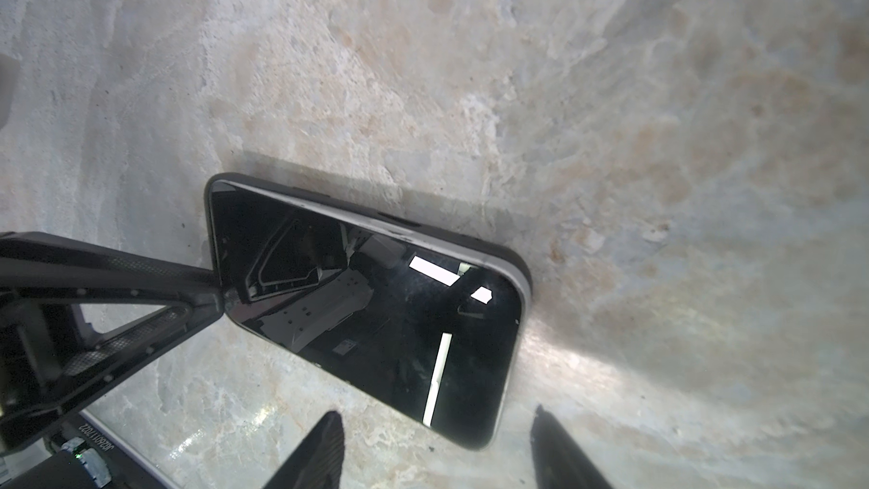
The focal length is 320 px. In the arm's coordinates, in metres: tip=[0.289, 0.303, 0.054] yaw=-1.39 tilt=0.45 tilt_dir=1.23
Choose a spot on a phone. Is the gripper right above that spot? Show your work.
Phone: at (380, 316)
Spot straight below the gripper: (465, 370)
Gap right in the picture ≈ -0.035 m
Gap up in the picture ≈ 0.015 m
Picture right, in the arm's axes = (cos(yaw), sin(yaw)) = (cos(-1.39), sin(-1.39)) = (0.180, -0.984)
Picture up, in the arm's axes = (-sin(yaw), cos(yaw)) = (0.984, 0.180)
Move = gap right × picture right + gap up × picture up = -0.035 × (0.180, -0.984) + 0.015 × (0.984, 0.180) = (0.008, 0.037) m
New position = tip + move = (0.289, 0.303) + (0.008, 0.037) = (0.297, 0.340) m
Distance to move = √(0.008² + 0.037²) = 0.038 m
Lined up (within 0.02 m)? 0.038 ≥ 0.02, so no
